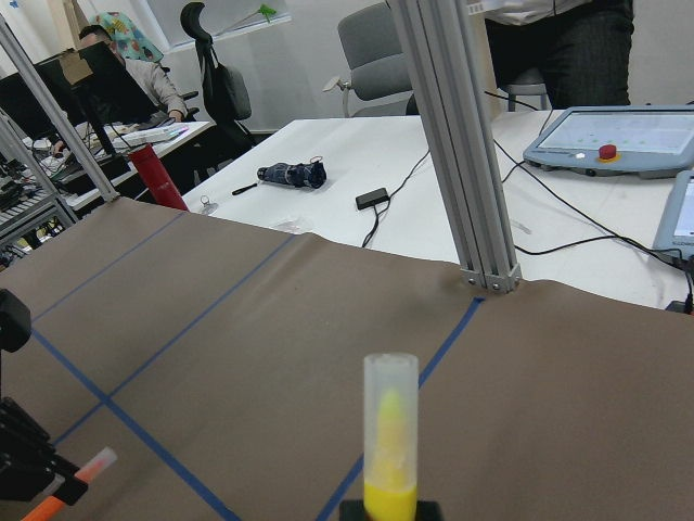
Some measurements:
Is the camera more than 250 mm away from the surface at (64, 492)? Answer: yes
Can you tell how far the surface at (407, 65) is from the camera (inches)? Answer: 19.2 in
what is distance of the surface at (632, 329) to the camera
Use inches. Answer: 19.7 in
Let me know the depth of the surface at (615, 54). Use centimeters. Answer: 125.4 cm
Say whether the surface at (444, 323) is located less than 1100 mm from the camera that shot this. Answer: yes
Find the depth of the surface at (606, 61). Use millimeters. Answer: 1242 mm
